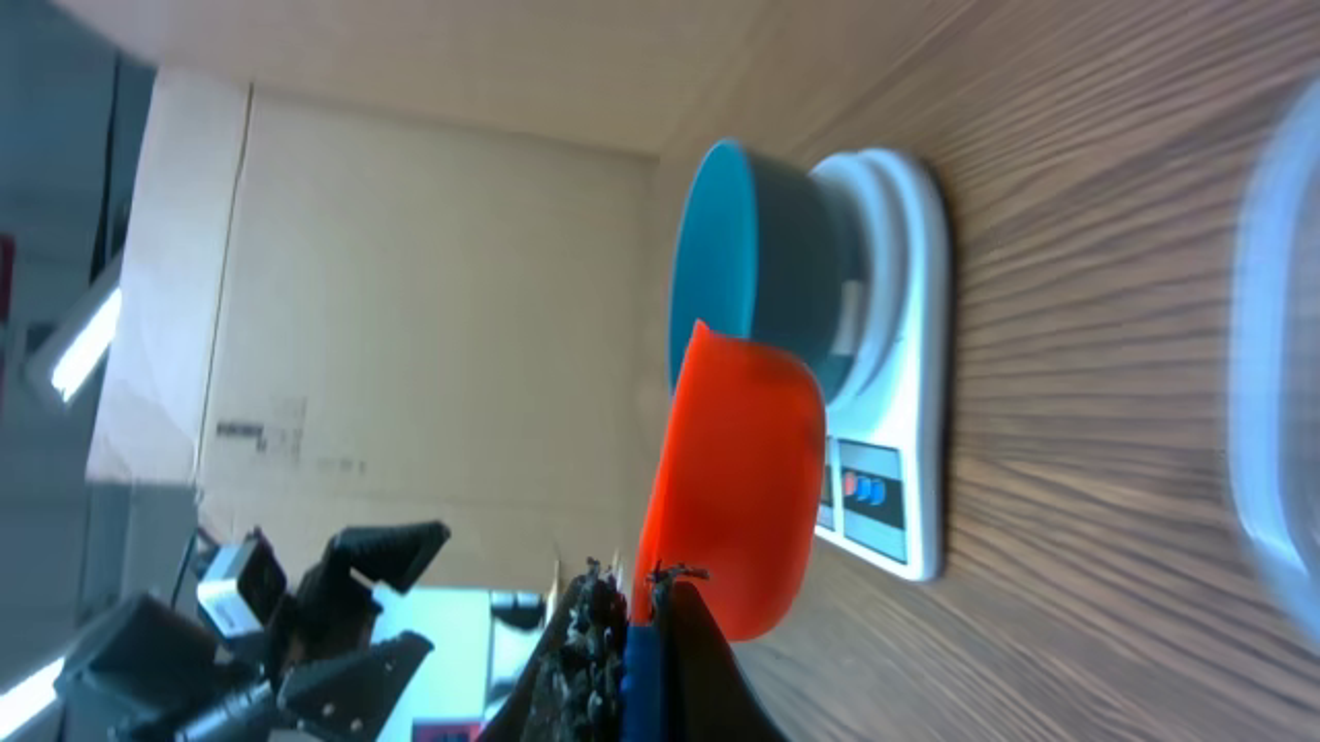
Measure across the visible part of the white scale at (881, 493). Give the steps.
True size ≈ 22.1 cm
Opposite edges: (879, 149), (884, 567)
Size in the image = sqrt((884 - 879)^2 + (567 - 149)^2) = 418 px
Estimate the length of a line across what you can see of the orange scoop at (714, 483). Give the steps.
True size ≈ 3.1 cm
Opposite edges: (659, 470), (815, 507)
Size in the image = sqrt((815 - 659)^2 + (507 - 470)^2) = 160 px
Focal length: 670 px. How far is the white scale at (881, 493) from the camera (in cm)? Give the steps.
Depth = focal length * true size / size in the image = 670 * 22.1 / 418 = 35.4 cm
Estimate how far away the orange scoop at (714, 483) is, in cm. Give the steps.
Depth = focal length * true size / size in the image = 670 * 3.1 / 160 = 13.0 cm
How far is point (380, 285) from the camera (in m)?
1.095
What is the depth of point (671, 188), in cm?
103.9
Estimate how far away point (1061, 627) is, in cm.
24.5
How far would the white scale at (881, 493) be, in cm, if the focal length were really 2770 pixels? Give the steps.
Depth = focal length * true size / size in the image = 2770 * 22.1 / 418 = 146.5 cm
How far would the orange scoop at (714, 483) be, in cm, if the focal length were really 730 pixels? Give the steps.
Depth = focal length * true size / size in the image = 730 * 3.1 / 160 = 14.1 cm
